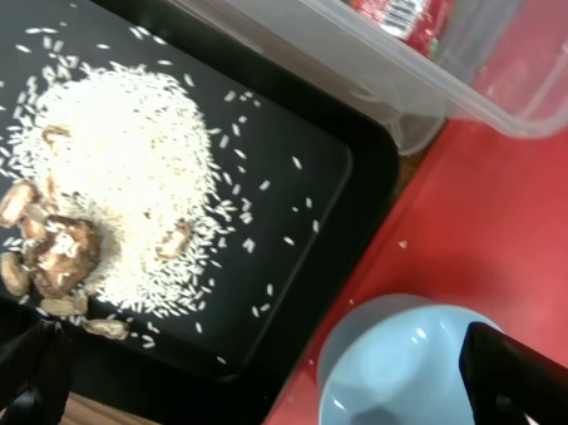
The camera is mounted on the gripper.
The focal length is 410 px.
Work out how much the end effector should move sideways and vertically to point at the red wrapper. Use centimetres. Answer in a sentence.
Depth aside, aligning with the red wrapper needs a move of 7.3 cm right and 7.3 cm up.

What forward advance puts the fingertips level with the red wrapper in centimetres? Answer in a sentence.
The axial distance from the jaws to the red wrapper is 16.7 cm.

Estimate how far the black tray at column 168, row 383 sits to the left or right of the gripper tips. Use centimetres. Answer in a sentence.
Centering the tool tip on the black tray calls for a sideways translation of 5.7 cm left.

